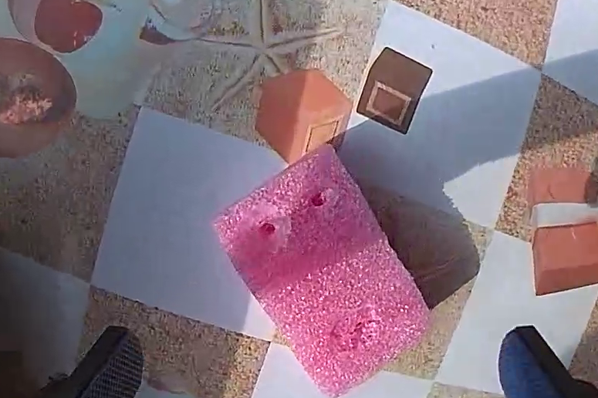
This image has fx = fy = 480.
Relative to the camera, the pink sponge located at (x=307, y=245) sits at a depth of 14 centimetres.
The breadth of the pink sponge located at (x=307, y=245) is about 4 centimetres.
